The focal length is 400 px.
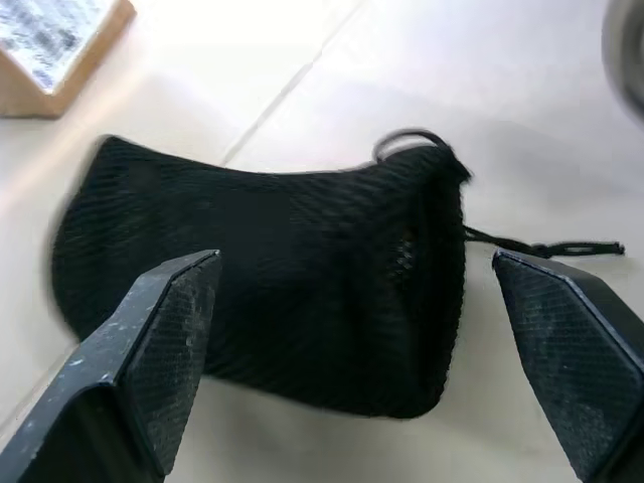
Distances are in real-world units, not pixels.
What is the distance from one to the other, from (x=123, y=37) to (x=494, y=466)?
350mm

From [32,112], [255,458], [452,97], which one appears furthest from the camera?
[32,112]

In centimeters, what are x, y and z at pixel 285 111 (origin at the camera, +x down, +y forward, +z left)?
(-7.0, 20.8, 1.9)

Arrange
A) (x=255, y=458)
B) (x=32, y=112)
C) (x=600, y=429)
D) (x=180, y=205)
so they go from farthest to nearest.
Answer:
(x=32, y=112) > (x=180, y=205) > (x=255, y=458) > (x=600, y=429)

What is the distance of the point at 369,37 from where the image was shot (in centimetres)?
22.0

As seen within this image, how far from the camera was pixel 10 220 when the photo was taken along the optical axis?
216 mm

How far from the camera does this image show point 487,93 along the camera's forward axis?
176mm

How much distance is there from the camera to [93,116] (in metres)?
0.253

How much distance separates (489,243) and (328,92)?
0.387 ft

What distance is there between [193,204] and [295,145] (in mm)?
73

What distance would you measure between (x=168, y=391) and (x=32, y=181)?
0.227 metres

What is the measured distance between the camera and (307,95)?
0.209 metres

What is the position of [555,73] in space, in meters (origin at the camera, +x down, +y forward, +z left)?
(-0.075, 0.172, -0.104)

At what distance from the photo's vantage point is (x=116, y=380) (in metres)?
0.056

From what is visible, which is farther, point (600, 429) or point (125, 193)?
point (125, 193)

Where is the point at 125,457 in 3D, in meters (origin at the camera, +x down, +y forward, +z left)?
(0.033, 0.059, 0.030)

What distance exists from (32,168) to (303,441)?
0.776 ft

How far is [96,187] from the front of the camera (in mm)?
149

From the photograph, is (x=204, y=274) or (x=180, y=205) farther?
(x=180, y=205)

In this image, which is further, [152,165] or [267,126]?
[267,126]

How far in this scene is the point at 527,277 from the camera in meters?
0.087

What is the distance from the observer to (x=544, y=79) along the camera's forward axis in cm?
17.2

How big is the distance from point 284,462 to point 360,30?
0.721 feet
